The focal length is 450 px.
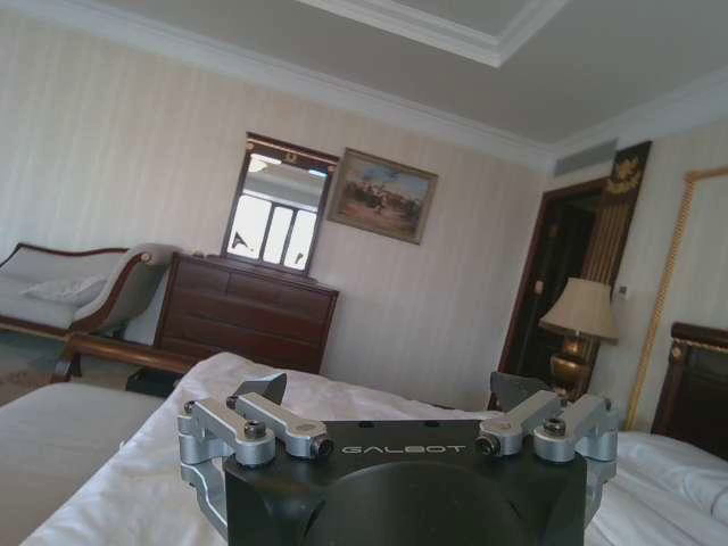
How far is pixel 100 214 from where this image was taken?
10.799 ft

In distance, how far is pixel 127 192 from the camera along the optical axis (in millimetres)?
3316

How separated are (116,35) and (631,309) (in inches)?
153.93

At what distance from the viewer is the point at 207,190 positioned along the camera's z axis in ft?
11.163

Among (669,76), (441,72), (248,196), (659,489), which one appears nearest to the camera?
(659,489)

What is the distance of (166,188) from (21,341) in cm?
141.5

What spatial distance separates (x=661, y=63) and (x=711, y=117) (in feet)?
1.253

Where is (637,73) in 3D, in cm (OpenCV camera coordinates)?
(149.8, -113.4, 245.1)

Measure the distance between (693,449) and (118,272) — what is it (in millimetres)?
3010

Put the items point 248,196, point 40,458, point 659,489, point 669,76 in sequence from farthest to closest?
point 248,196
point 669,76
point 659,489
point 40,458

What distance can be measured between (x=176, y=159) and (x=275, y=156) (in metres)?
0.738

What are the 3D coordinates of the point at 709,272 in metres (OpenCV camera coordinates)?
(1.604, -0.030, 2.076)

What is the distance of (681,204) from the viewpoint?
91.19 inches

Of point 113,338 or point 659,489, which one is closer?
point 659,489

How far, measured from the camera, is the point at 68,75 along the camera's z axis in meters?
3.205

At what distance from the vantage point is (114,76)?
3256 millimetres

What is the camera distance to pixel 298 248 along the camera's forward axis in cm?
350.6

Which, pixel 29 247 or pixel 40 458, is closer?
pixel 40 458

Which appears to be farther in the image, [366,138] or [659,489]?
[366,138]

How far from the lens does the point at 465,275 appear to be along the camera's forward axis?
12.312 ft

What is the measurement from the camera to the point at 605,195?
291.8 centimetres

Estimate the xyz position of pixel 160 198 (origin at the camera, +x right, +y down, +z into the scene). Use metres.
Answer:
(-1.541, -0.604, 3.353)

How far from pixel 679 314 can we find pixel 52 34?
434.5cm
